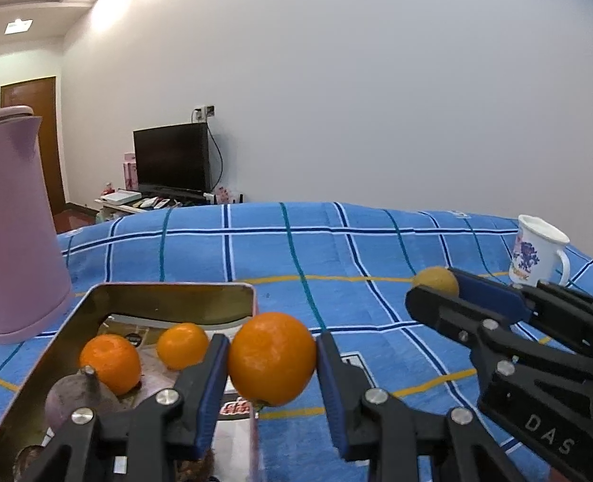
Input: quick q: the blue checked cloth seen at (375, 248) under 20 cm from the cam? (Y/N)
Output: N
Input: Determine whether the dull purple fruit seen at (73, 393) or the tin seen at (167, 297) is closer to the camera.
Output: It's the dull purple fruit.
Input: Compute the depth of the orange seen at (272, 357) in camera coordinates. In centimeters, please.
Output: 9.8 cm, roughly.
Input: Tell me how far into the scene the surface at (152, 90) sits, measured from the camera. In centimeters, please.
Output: The surface at (152, 90) sits about 181.8 cm away.
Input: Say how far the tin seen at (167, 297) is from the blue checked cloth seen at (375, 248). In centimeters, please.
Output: I get 25.9 cm.
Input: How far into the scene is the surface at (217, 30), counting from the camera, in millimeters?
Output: The camera is 1421 mm from the surface at (217, 30).
